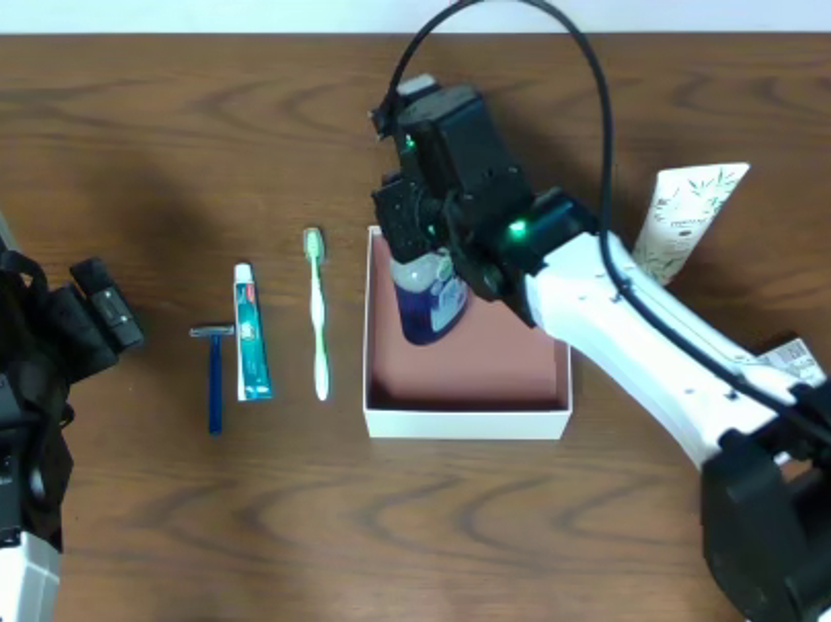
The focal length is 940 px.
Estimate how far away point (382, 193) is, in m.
0.74
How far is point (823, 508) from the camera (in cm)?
50.5
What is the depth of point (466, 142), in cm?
62.2
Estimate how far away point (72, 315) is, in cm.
62.8
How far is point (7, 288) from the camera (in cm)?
52.3
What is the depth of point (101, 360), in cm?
64.8
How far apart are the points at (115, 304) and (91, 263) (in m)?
0.03
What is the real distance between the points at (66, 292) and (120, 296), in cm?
4.0
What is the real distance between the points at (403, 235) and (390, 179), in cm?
4.6
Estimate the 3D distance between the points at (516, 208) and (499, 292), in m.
0.07
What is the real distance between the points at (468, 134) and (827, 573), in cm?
34.4
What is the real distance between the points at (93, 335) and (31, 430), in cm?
14.6
